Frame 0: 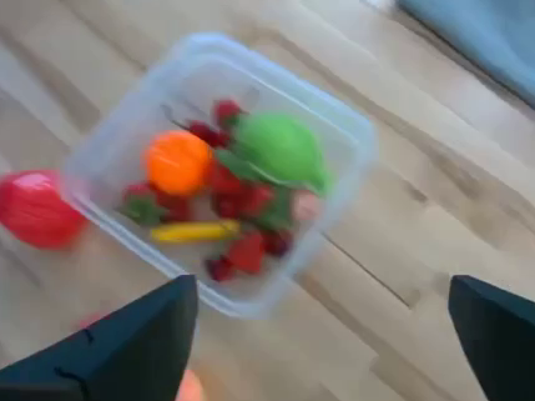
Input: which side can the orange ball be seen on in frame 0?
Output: left
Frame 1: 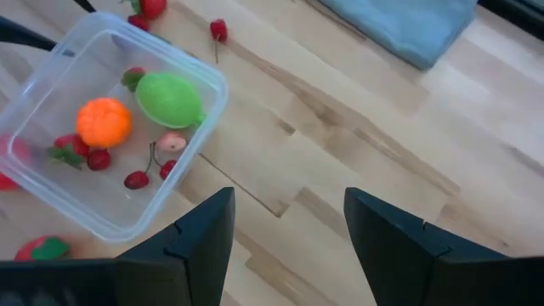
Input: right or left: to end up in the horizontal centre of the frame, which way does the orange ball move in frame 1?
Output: right
